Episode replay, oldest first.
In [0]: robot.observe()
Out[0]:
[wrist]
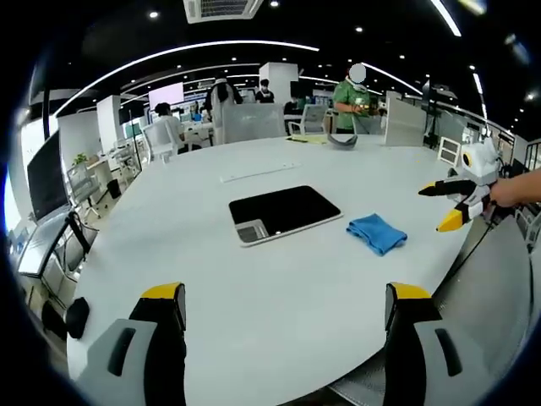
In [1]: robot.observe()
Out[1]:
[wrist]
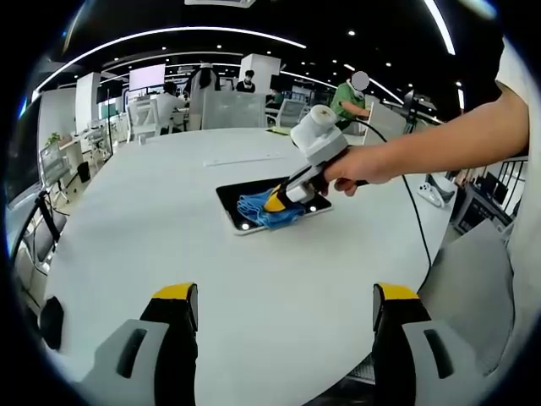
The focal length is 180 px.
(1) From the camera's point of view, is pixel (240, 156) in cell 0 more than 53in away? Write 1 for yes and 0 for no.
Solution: 0
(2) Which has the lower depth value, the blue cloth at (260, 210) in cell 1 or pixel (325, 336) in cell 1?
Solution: I'd say pixel (325, 336) in cell 1.
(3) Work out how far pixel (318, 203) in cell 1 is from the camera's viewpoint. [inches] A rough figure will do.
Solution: Looks like 16in.
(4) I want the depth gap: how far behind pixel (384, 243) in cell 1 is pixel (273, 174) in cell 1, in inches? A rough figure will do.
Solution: Pixel (273, 174) in cell 1 sits 8in further back.
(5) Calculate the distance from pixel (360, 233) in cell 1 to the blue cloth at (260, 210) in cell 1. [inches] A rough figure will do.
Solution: Estimated: 9in.
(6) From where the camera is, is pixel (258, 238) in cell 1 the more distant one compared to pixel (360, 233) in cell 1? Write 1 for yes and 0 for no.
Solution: 0
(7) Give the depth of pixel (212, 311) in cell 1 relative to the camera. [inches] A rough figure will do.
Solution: Looks like 7in.
